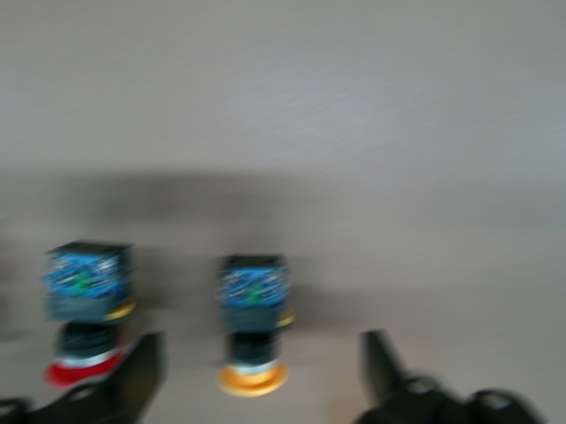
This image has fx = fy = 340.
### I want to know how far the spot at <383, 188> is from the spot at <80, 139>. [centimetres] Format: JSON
{"value_cm": 18.5}

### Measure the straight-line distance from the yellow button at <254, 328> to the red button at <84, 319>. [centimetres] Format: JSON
{"value_cm": 9.4}

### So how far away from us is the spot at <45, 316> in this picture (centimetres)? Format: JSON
{"value_cm": 21.5}

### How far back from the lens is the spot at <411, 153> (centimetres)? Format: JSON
{"value_cm": 21.5}

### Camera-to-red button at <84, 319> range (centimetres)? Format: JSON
{"value_cm": 18.8}

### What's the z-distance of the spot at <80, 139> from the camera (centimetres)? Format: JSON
{"value_cm": 19.8}

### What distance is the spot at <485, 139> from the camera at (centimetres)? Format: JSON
{"value_cm": 21.7}

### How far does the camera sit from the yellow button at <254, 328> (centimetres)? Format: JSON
{"value_cm": 19.8}

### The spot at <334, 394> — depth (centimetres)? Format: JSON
{"value_cm": 24.2}

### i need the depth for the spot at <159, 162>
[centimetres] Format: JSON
{"value_cm": 20.4}

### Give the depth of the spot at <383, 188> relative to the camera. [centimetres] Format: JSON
{"value_cm": 21.8}

